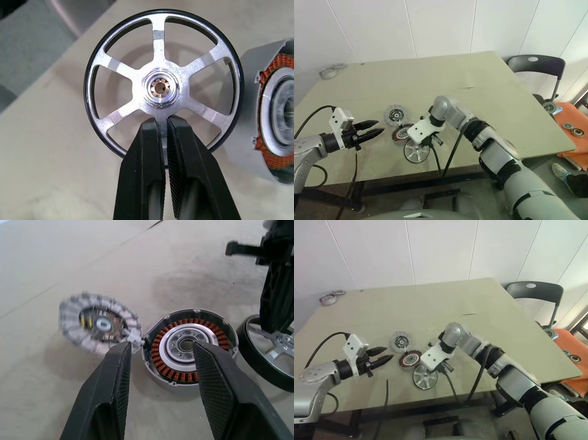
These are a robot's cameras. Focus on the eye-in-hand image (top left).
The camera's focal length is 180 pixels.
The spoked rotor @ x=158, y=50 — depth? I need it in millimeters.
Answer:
97 millimeters
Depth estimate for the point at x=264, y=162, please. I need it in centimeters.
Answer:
11.2 centimeters
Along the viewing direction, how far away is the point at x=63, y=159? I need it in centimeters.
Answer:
12.0 centimeters
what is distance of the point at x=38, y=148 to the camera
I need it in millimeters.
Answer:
118 millimeters
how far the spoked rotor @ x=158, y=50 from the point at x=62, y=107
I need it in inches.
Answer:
2.9 inches
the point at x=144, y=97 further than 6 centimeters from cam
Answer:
Yes
